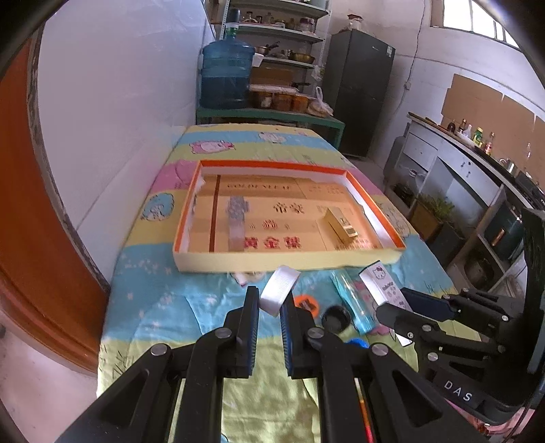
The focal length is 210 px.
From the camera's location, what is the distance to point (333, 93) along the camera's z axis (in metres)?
1.638

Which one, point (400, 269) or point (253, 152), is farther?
point (253, 152)

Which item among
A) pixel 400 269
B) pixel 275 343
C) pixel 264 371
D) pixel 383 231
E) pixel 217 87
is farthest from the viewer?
pixel 217 87

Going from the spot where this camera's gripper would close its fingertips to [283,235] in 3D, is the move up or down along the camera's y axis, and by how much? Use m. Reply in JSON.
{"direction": "up", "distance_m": 0.038}

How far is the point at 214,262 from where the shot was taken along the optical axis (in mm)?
210

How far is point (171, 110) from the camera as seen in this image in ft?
1.439

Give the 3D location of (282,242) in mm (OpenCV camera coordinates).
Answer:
(17, 6, 270)

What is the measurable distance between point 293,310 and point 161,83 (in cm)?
50.1

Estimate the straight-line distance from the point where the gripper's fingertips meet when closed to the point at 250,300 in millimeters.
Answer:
29

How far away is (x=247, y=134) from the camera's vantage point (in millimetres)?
612

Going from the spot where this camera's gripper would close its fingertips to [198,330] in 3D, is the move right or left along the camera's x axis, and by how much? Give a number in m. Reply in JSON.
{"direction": "left", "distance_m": 0.067}

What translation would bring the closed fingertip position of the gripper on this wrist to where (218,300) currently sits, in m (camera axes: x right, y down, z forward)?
(-0.051, 0.028, 0.069)

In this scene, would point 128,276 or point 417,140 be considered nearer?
point 128,276

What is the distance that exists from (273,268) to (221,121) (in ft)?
3.490

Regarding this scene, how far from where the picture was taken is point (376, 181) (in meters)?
1.774

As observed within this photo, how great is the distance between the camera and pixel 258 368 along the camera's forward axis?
0.157 meters

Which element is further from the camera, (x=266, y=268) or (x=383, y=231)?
(x=383, y=231)

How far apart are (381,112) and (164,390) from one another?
268.2 cm

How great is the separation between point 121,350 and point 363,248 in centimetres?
32.7

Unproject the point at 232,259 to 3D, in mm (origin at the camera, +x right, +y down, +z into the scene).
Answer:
(-38, 22, 210)

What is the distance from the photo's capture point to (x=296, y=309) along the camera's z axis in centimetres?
9.6

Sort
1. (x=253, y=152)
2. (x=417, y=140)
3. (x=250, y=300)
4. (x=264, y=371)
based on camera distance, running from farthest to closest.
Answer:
1. (x=417, y=140)
2. (x=253, y=152)
3. (x=264, y=371)
4. (x=250, y=300)

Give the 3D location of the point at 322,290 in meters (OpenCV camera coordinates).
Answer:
(0.059, 0.059, 0.226)

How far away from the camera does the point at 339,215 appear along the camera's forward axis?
0.299 meters

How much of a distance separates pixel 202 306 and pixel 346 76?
2200mm

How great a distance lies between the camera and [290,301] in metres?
0.103

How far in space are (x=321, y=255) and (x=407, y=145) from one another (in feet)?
5.006
